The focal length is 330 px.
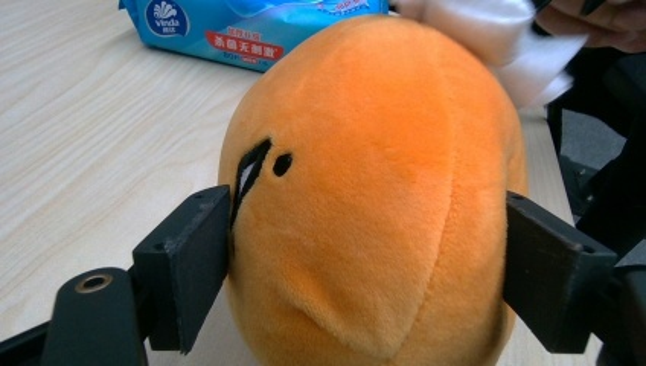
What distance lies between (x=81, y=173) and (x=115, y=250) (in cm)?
5.9

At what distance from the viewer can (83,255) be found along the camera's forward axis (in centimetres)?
15.4

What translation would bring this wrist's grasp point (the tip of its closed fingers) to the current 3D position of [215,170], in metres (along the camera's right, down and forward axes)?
(-0.074, -0.015, 0.086)

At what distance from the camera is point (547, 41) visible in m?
0.11

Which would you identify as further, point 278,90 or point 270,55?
point 270,55

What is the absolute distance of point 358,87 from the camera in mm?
72

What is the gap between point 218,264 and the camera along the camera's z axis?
8.5cm

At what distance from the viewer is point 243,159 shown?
0.09 metres

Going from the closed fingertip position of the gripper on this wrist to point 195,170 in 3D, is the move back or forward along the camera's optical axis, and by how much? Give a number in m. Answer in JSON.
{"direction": "forward", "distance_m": 0.084}

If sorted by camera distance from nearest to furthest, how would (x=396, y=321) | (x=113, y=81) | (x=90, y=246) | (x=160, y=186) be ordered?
(x=396, y=321) → (x=90, y=246) → (x=160, y=186) → (x=113, y=81)

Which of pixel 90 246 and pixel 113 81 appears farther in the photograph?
pixel 113 81

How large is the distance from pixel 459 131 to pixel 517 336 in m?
0.14

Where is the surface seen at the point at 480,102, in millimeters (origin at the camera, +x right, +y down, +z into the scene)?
(36, -18, 74)

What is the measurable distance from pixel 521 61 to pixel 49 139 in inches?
9.78

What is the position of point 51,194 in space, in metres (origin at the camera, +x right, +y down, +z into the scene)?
(-0.144, 0.006, 0.173)

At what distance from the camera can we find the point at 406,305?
2.47 inches

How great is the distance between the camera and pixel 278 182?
0.240ft

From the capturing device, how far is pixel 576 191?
120.2 cm

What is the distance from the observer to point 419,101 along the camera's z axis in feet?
0.23

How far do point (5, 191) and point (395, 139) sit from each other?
0.681ft

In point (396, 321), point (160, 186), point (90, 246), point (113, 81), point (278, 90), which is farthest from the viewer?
point (113, 81)

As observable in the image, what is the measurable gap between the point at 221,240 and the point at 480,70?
78 mm

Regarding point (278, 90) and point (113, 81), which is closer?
point (278, 90)

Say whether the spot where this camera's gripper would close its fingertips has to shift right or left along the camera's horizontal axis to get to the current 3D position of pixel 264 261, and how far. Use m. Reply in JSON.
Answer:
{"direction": "left", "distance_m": 0.023}

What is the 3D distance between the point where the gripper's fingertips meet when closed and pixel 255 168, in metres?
0.04

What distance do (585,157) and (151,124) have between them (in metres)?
1.65

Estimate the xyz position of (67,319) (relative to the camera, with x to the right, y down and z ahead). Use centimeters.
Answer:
(-4.1, 2.2, 5.3)
